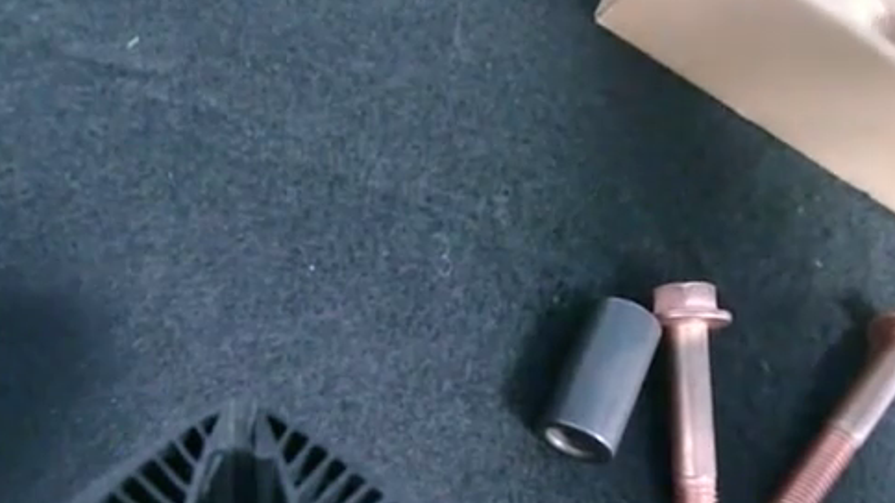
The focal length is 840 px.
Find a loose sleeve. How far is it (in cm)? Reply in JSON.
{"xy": [603, 380], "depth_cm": 17.8}
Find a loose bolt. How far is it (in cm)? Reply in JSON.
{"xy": [696, 442], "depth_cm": 18.4}
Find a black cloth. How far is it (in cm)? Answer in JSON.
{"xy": [34, 100], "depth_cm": 16.8}
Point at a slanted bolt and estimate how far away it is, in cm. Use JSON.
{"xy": [849, 415], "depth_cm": 19.8}
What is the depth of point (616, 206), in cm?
20.4
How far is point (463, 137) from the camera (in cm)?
19.7
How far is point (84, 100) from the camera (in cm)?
17.1
